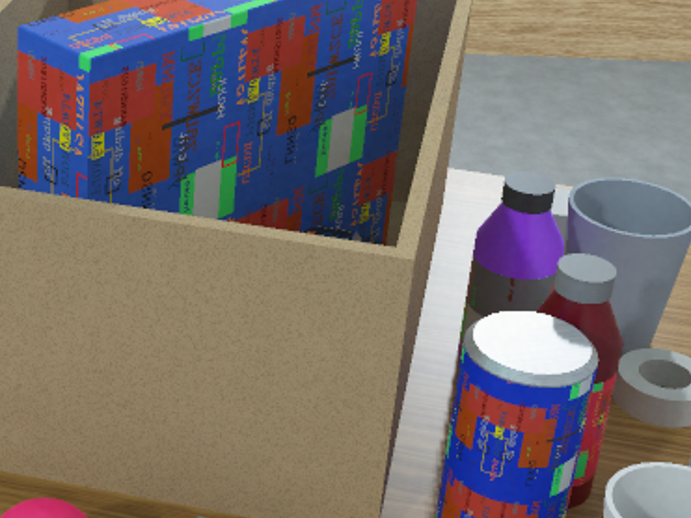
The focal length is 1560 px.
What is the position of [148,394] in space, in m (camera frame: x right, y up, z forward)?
(-0.102, -0.070, 0.803)

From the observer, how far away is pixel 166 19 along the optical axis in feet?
2.784

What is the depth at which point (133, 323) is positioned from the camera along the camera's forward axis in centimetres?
78.4

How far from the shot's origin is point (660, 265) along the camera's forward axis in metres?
0.969

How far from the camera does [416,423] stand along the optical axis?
92.4 cm

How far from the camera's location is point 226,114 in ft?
2.931

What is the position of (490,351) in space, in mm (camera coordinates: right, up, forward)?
(70, -45, 771)

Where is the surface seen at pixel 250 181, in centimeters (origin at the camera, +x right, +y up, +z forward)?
(-5.7, 4.7, 93.6)

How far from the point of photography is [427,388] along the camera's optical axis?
95.8 centimetres

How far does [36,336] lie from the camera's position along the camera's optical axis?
0.796 metres

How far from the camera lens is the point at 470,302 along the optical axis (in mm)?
963

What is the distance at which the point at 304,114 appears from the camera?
3.123 ft

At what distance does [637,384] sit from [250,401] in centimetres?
27.1
